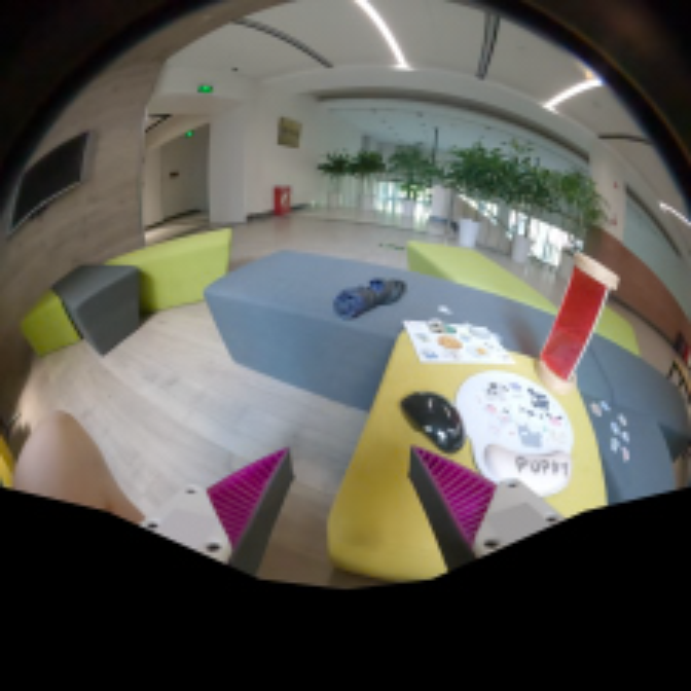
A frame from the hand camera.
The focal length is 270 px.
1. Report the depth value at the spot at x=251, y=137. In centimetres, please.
367.9cm
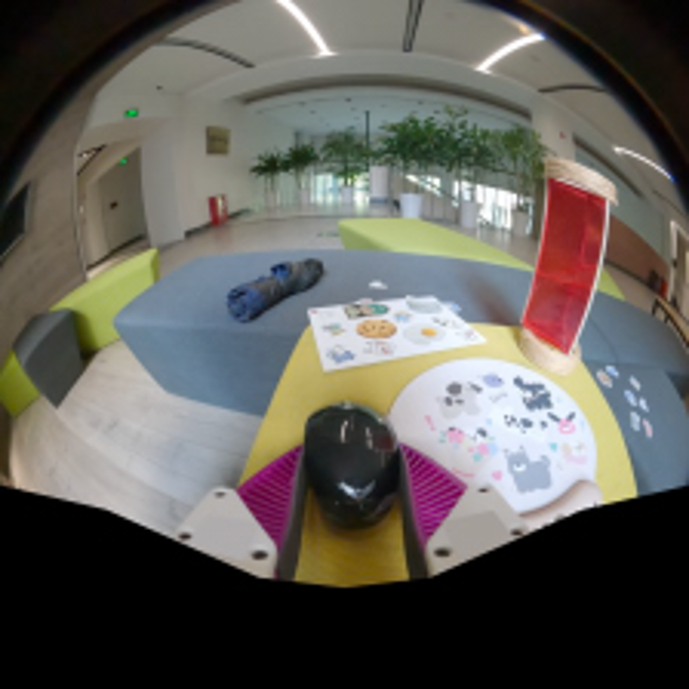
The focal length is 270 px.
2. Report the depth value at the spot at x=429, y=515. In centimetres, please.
8.2cm
